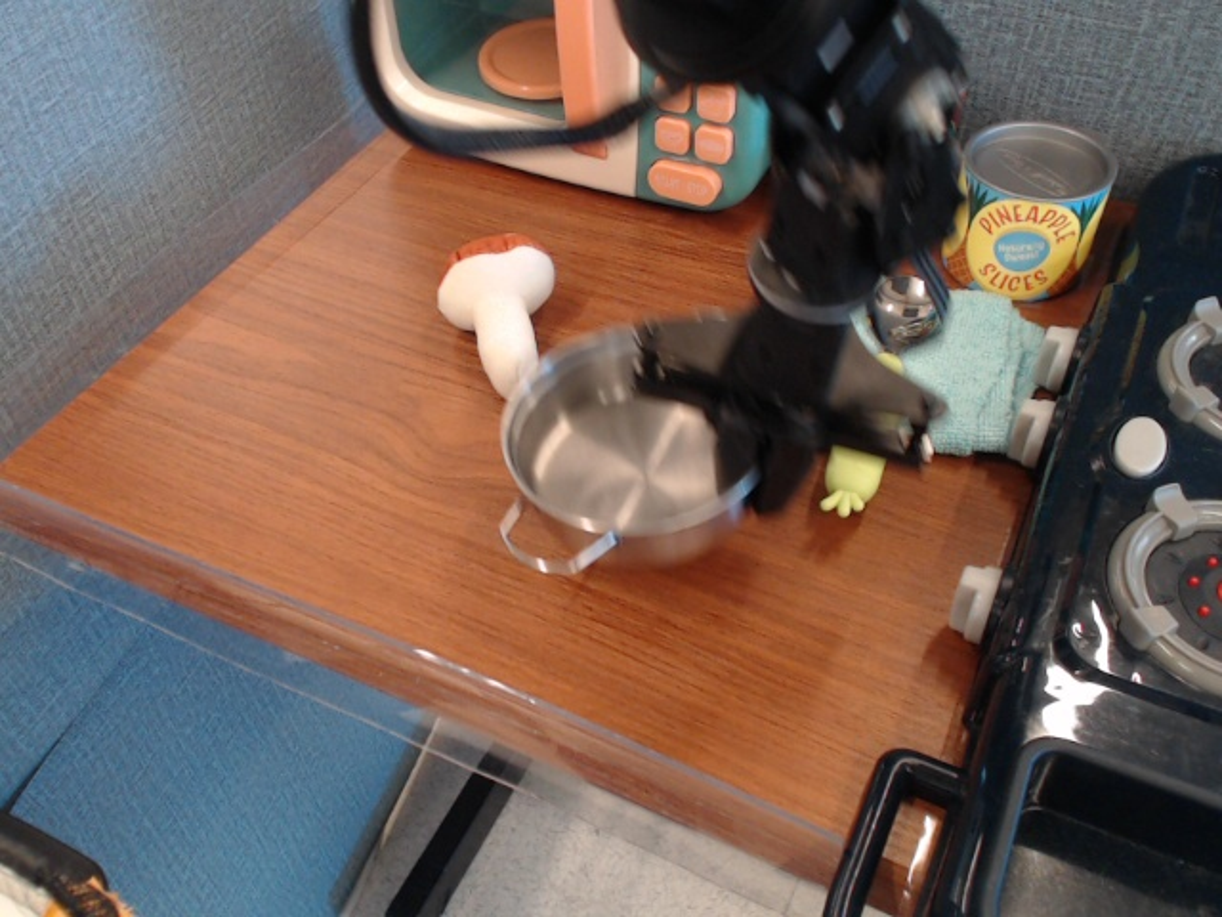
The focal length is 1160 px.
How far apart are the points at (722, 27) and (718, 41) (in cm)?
0.2
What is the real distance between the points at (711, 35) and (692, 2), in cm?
1.4
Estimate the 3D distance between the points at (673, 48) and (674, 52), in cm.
0.3
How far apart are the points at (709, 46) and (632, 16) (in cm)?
1.8
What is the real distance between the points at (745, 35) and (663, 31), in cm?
1.6
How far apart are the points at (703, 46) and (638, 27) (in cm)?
1.5
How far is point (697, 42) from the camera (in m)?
0.217
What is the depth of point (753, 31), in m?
0.214
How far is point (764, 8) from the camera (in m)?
0.209
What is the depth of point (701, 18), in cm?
21.5
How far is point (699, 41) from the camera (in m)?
0.216
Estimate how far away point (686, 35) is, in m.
0.218
